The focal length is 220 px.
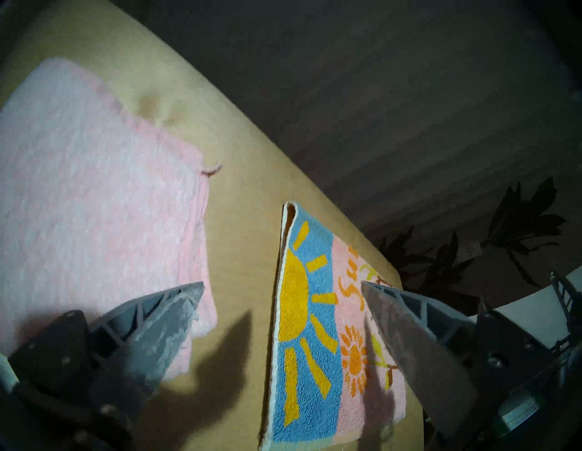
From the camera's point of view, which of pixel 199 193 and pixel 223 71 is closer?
pixel 199 193

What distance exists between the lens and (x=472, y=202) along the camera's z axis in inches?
41.95

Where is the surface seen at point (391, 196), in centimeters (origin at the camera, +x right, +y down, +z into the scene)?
(52.7, -14.3, 109.4)

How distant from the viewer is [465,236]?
1.015 meters

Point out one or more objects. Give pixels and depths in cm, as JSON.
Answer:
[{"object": "pale pink towel", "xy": [95, 195], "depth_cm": 12.9}, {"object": "sun-patterned towel", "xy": [308, 330], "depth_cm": 23.5}]

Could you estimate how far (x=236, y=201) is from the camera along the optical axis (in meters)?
0.244

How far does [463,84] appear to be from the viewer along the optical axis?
2.196ft

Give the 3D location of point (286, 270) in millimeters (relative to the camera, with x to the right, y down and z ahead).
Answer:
(-1, 51, 247)

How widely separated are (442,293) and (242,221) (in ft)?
3.963

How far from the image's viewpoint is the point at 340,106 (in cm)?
80.5

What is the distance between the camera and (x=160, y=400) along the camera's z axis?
0.117m

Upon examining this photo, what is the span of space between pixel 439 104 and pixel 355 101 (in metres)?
0.328

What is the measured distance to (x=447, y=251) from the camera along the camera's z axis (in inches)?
39.39

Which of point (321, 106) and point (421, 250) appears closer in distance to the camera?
point (321, 106)

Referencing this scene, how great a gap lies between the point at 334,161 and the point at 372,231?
0.549m

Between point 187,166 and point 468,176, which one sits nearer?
point 187,166

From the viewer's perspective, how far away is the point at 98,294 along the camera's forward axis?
0.112 meters

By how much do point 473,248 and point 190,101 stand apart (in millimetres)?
1275
